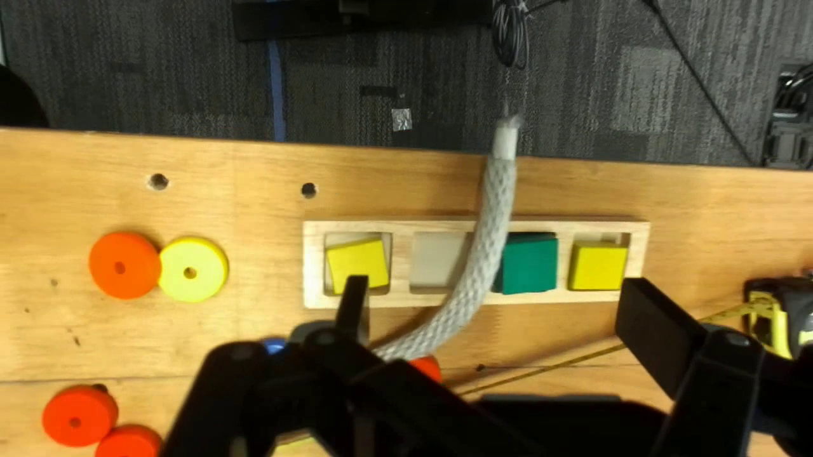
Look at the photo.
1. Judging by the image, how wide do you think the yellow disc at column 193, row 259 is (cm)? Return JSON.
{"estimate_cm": 3.4}
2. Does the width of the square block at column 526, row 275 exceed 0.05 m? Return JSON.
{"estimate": false}
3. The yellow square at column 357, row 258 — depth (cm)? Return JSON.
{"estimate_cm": 26.8}
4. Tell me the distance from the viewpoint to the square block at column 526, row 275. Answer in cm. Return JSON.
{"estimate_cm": 27.5}
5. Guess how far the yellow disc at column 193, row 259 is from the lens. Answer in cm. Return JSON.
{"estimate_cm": 25.7}
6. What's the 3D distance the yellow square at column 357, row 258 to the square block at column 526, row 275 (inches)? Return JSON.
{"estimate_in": 3.9}
